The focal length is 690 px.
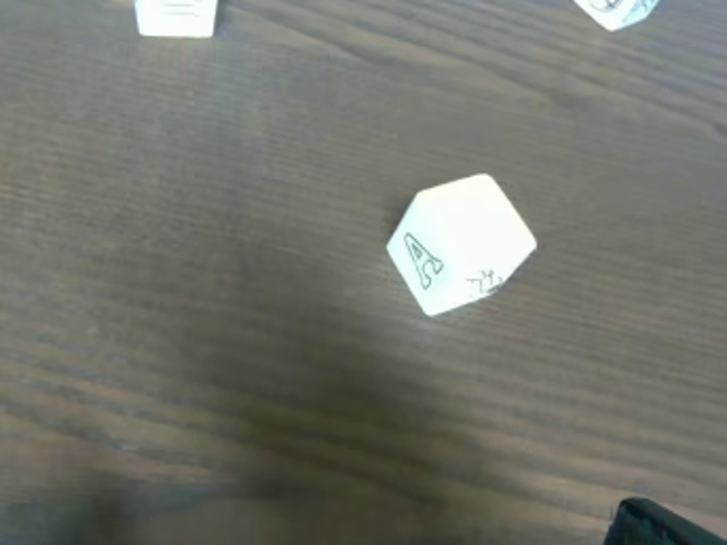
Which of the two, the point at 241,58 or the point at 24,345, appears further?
the point at 241,58

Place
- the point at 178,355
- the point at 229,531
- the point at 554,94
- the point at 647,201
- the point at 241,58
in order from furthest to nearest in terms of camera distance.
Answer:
the point at 554,94 > the point at 647,201 > the point at 241,58 > the point at 178,355 > the point at 229,531

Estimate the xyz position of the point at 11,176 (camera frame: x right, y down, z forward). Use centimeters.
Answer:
(-11.5, -3.2, 21.1)

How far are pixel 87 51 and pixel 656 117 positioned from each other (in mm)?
244

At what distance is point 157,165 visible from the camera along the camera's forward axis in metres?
0.23

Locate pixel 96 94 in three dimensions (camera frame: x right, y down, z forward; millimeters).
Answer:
(-97, -65, 240)

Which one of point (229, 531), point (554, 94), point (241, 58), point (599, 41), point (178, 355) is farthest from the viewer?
point (599, 41)

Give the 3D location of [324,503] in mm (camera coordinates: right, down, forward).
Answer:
(-11, 64, 187)

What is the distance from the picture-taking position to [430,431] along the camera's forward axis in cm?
20.9

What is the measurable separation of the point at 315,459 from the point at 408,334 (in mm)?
53

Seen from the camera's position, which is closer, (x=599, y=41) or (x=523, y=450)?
(x=523, y=450)

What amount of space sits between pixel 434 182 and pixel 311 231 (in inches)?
2.21

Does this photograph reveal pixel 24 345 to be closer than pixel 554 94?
Yes

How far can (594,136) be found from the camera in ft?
1.00

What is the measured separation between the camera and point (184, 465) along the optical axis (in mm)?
181

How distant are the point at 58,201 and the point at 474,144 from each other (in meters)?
0.16

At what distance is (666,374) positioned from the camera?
0.812 feet

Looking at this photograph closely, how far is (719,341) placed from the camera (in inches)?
10.36

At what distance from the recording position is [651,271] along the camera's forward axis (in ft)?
0.89

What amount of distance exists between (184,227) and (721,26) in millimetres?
311

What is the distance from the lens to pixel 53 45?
24.7 cm

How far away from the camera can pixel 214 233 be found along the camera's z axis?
223 mm

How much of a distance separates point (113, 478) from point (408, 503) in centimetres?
8.2
